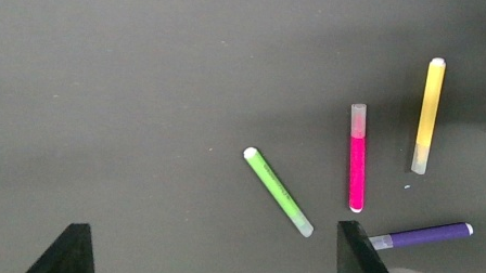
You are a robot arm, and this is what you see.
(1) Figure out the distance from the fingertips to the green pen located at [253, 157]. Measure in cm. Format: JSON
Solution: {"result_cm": 29.8}
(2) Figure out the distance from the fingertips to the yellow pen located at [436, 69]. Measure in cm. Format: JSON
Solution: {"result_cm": 34.8}
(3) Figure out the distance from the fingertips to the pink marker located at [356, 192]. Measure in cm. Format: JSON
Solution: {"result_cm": 34.9}
